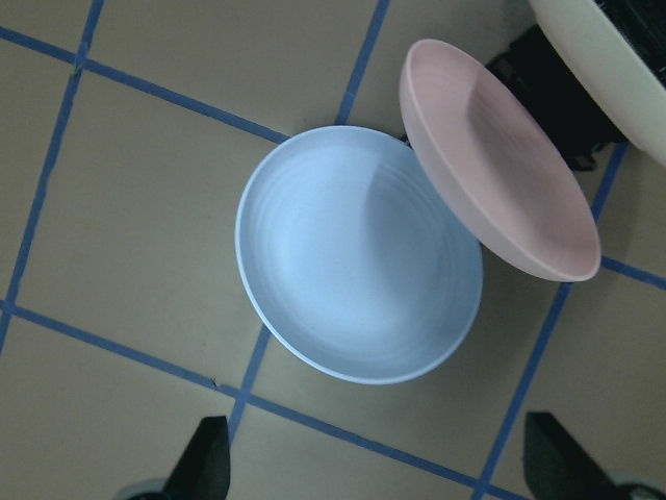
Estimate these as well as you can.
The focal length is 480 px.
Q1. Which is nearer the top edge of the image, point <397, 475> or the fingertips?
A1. The fingertips

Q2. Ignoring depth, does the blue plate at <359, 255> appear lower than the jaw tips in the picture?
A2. No

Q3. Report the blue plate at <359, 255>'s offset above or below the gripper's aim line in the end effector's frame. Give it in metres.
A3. Up by 0.026 metres

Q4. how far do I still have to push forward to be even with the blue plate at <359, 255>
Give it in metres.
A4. Around 0.255 metres

